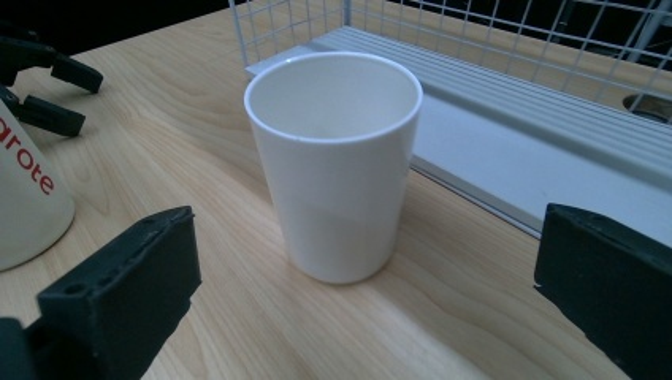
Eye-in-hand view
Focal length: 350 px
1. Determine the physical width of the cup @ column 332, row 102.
about 6.4 cm
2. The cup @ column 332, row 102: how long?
about 11.5 cm
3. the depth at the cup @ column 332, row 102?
about 18.4 cm
